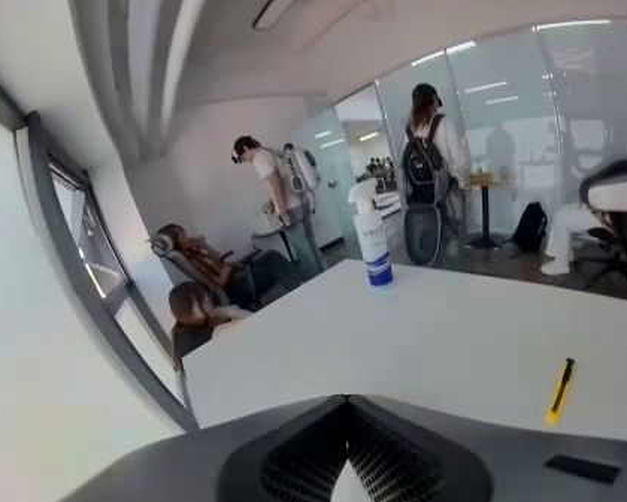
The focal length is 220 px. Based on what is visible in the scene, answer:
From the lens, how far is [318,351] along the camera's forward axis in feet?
1.244

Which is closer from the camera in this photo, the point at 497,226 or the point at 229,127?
the point at 497,226

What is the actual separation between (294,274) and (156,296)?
1115 mm

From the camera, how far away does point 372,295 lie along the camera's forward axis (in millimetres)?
504

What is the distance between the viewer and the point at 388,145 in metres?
3.255

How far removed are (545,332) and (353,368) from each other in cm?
31.4

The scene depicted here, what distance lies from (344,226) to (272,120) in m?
1.983

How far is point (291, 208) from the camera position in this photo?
2.125 meters

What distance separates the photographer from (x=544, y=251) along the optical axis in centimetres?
158.7

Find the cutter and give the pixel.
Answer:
(560, 389)

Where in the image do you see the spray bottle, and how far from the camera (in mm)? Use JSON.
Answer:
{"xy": [373, 245], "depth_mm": 476}

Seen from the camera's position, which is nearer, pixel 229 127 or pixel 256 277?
pixel 256 277

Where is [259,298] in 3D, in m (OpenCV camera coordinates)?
(-0.440, 0.368, 1.767)

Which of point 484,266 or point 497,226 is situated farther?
point 497,226

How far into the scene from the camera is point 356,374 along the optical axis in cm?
30.1

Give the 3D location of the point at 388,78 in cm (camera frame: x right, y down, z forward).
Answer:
(98.4, -252.8, 278.6)

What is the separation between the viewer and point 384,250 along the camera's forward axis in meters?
0.483

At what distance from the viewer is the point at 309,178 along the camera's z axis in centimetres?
206.0

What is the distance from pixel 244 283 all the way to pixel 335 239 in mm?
2244
